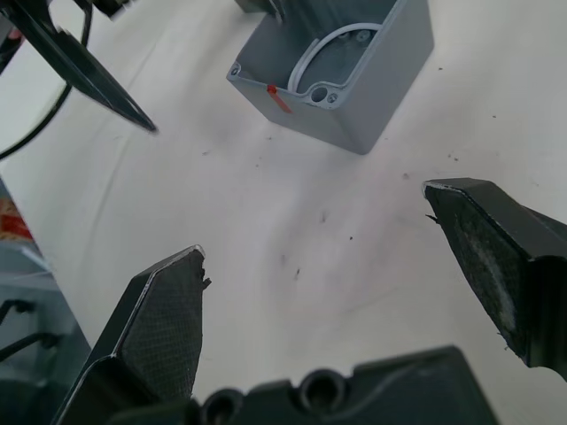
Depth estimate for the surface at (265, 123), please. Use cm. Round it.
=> Its depth is about 21 centimeters.
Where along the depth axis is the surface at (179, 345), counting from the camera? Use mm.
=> Maybe 79 millimeters.
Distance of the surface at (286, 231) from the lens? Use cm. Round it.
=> That's 17 centimeters.
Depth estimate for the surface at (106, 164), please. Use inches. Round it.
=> Maybe 10 inches.
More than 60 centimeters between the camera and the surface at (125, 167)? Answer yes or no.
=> no
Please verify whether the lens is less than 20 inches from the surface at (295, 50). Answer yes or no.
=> yes
